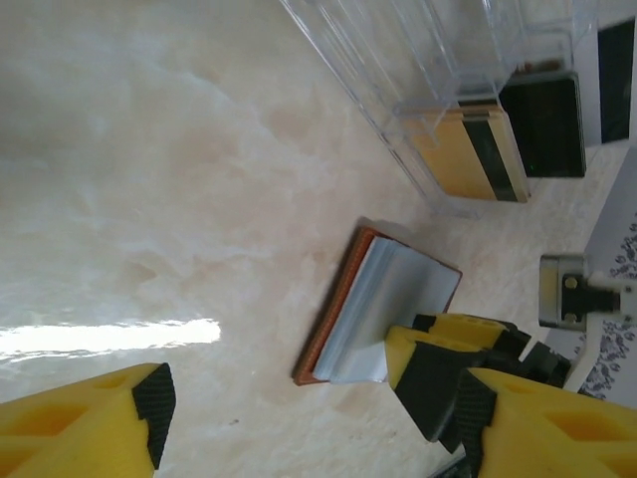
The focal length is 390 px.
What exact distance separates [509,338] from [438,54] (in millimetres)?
187

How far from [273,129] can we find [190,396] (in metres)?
0.132

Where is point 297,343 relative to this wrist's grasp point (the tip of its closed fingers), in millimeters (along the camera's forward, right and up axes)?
(135, -9, -24)

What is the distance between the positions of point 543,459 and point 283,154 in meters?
0.147

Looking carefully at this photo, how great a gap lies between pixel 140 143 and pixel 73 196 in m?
0.028

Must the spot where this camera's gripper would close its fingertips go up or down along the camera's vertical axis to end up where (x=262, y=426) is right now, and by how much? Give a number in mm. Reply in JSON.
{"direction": "down", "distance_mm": 76}

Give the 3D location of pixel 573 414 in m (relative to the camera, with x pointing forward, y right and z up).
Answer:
(0.070, 0.047, -0.031)

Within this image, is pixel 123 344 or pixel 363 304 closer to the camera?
pixel 123 344

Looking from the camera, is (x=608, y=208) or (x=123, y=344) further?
(x=608, y=208)

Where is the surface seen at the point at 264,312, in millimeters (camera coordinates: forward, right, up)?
(203, -25, -36)

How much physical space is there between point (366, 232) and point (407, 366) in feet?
0.276

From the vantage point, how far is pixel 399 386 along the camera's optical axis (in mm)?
237

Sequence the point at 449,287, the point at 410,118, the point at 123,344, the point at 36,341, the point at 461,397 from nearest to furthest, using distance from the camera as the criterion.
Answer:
1. the point at 461,397
2. the point at 36,341
3. the point at 123,344
4. the point at 410,118
5. the point at 449,287

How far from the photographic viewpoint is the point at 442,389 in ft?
0.718

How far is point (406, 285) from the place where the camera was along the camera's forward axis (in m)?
0.265

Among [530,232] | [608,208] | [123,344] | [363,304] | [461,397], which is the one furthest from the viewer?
[608,208]

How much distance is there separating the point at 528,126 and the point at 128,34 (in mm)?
191

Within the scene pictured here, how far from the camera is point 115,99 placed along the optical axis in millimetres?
126

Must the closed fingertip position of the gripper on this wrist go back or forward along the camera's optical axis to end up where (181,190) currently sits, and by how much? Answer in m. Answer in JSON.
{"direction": "forward", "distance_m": 0.057}

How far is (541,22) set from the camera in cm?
18.2

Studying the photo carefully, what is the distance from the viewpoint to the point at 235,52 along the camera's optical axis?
0.147m

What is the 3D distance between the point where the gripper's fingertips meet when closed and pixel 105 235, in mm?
94

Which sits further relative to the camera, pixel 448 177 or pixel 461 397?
pixel 448 177

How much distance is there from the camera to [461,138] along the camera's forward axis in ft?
0.687

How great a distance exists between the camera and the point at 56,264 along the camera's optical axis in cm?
13.0

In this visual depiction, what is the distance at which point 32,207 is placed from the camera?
0.395 ft

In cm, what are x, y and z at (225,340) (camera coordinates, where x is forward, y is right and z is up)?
(19.1, -4.2, -4.8)
